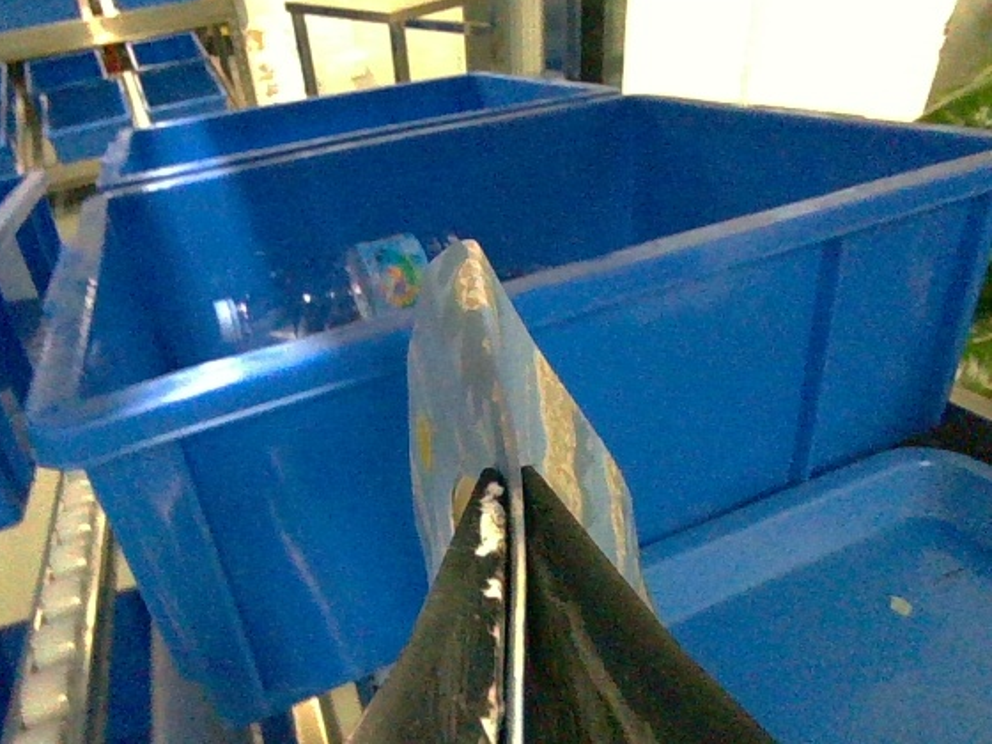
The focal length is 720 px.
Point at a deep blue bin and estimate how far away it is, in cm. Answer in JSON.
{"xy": [241, 137], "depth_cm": 85.2}
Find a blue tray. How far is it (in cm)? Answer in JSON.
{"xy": [833, 601], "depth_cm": 34.5}
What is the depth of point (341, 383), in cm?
23.8
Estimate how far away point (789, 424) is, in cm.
36.2
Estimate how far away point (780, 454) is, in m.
0.368
